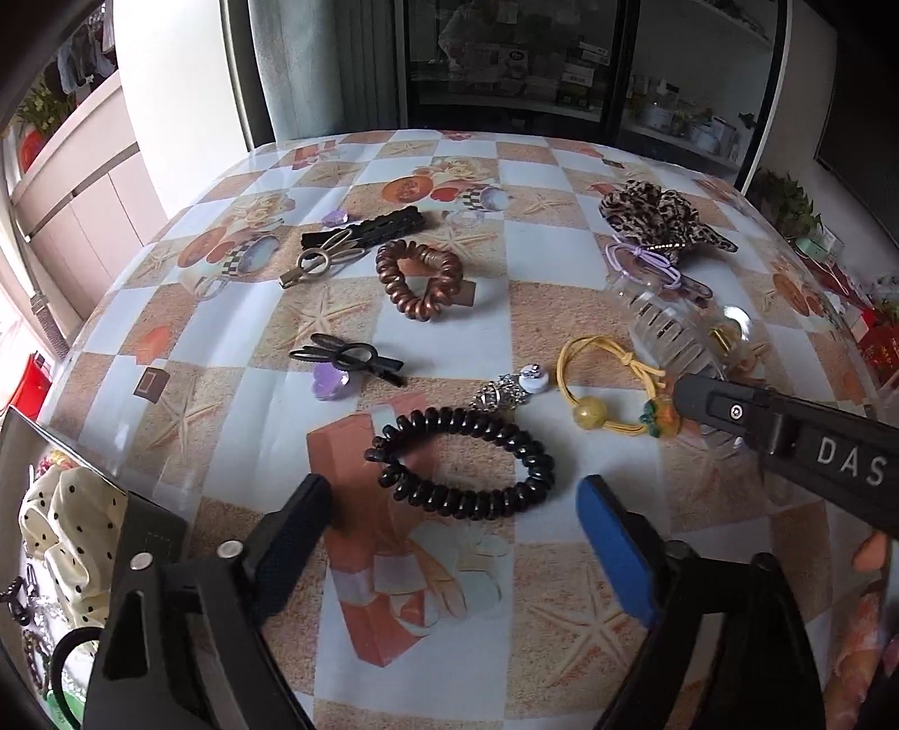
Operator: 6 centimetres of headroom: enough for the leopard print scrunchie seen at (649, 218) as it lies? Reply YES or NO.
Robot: YES
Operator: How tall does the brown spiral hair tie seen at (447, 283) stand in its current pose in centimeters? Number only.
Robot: 2.2
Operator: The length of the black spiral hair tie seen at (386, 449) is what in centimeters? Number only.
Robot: 6.6
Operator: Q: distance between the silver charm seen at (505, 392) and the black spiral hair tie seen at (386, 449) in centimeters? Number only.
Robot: 5.3
